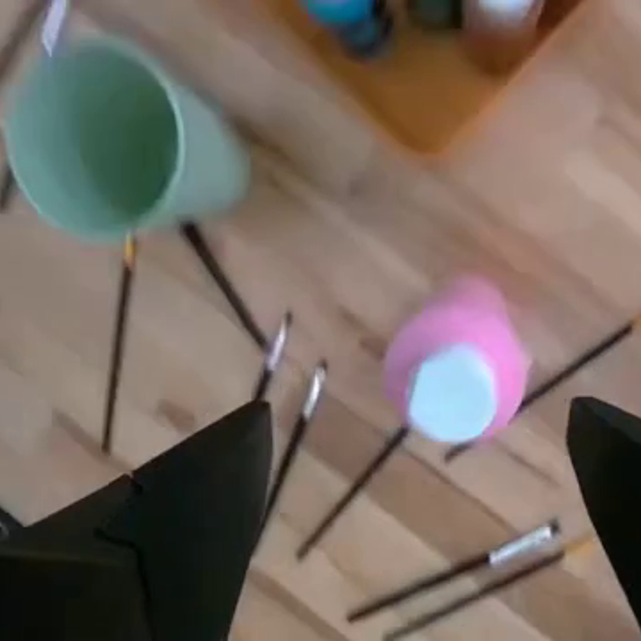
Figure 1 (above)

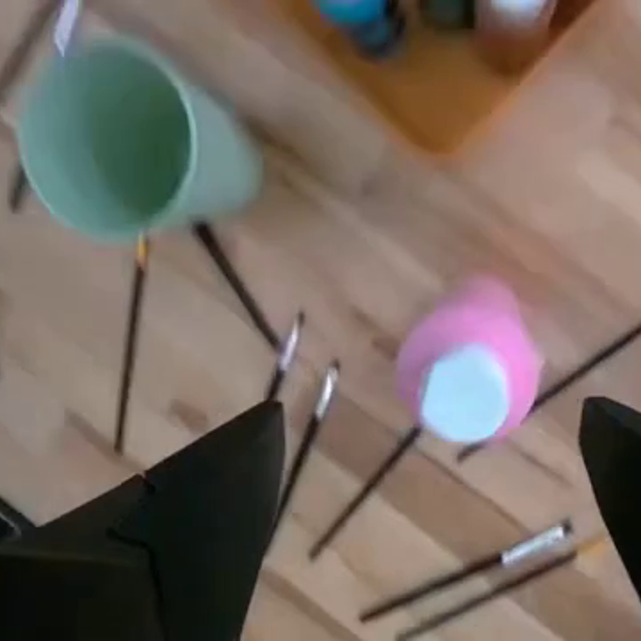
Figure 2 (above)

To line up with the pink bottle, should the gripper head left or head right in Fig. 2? Right.
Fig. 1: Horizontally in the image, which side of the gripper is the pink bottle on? Right.
